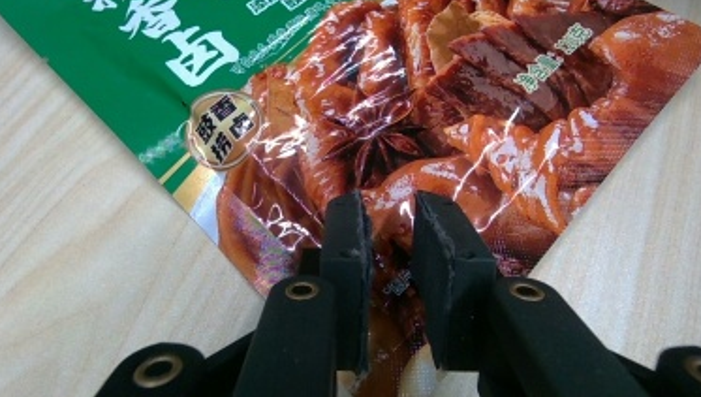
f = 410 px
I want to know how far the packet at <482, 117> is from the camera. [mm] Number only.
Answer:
122
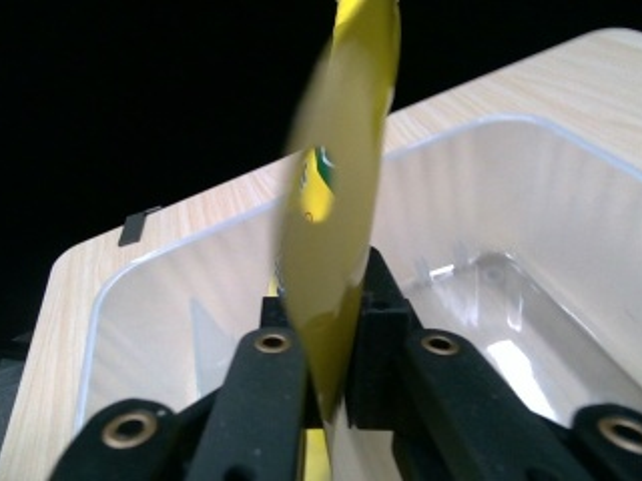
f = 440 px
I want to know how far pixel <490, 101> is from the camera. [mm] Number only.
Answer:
413
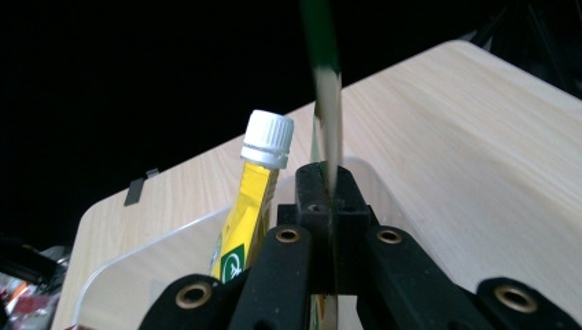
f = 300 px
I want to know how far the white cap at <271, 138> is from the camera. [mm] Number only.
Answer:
103
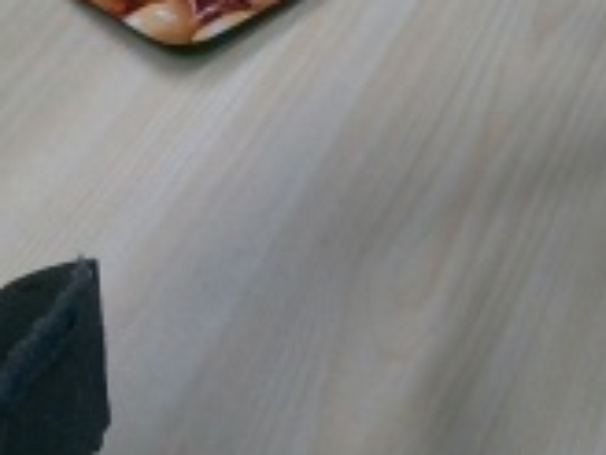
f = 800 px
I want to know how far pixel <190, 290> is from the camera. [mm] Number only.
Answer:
187
